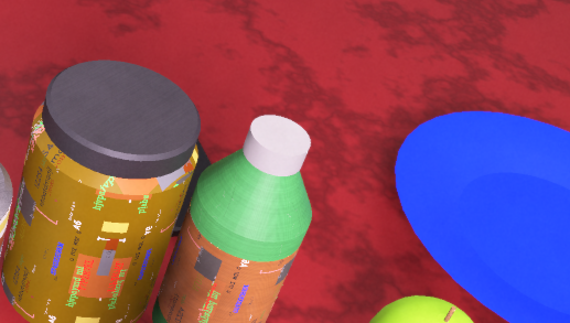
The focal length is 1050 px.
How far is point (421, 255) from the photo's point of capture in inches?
27.16

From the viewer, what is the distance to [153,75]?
52.1 centimetres

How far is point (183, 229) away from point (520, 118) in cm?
37.9

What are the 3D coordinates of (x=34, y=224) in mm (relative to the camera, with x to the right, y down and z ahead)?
(-121, 30, 503)

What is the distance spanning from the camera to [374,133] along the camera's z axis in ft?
2.56

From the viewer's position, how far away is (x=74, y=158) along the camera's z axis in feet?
1.55

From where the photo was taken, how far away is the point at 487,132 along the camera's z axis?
802 mm

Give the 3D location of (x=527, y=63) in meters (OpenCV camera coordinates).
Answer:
(0.213, -0.086, 0.940)

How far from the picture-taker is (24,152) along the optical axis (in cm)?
64.3

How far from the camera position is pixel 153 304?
58.2 cm

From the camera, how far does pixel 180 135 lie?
0.49 metres

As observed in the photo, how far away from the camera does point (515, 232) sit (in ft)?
2.41

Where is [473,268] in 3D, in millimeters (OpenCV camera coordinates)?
(120, 68, 679)
